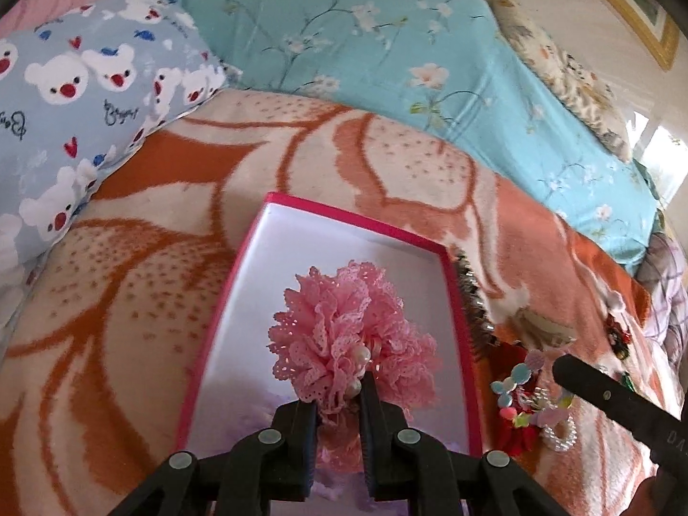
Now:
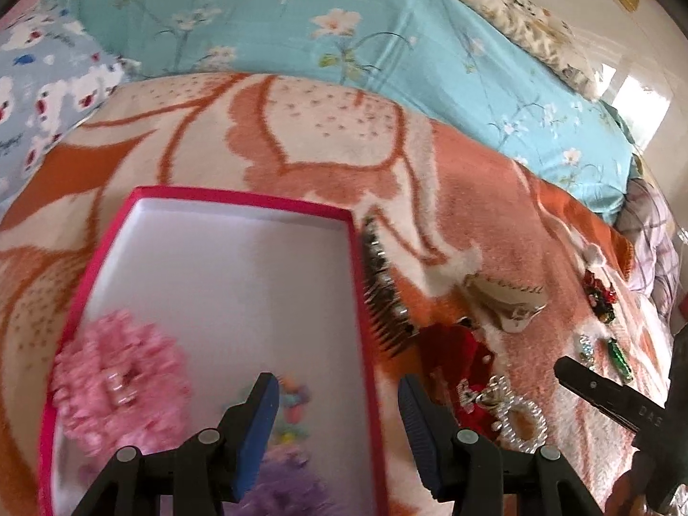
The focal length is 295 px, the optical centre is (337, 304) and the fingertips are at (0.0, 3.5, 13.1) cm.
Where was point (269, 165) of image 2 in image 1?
[373, 195]
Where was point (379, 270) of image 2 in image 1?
[472, 295]
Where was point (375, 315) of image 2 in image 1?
[465, 329]
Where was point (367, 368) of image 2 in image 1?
[464, 367]
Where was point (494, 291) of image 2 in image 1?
[539, 323]
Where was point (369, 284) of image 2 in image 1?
[462, 304]
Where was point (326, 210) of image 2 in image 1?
[427, 243]
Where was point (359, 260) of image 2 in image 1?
[454, 286]
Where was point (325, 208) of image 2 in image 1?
[427, 241]
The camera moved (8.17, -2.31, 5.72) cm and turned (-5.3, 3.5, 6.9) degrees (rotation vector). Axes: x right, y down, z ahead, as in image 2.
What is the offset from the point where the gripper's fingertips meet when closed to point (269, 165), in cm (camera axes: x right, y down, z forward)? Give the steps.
In image 1: (373, 195)
Lens distortion: too large to triangulate
Estimated depth: about 29.5 cm
Right of the camera: about -7.5 cm
Down from the camera: about -15.4 cm
Offset = (right, down, depth) - fingertips = (-7.5, -15.4, 29.5) - (0.0, 3.5, 13.1) = (-7.5, -18.9, 16.4) cm
If I closed now, would that point be between the fingertips? no
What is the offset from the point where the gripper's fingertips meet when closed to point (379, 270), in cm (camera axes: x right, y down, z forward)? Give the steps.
In image 1: (472, 295)
Lens distortion: too large to triangulate
Estimated depth: about 21.4 cm
Right of the camera = (x - centre x) * depth / focal length = (379 - 337) * 21.4 / 295 = 3.0 cm
Down from the camera = (y - centre y) * depth / focal length = (270 - 304) * 21.4 / 295 = -2.5 cm
Offset = (right, down, depth) - fingertips = (3.0, -2.5, 21.4) - (0.0, 3.5, 13.1) = (3.0, -6.0, 8.3) cm
If I closed now, would that point be between the fingertips? no
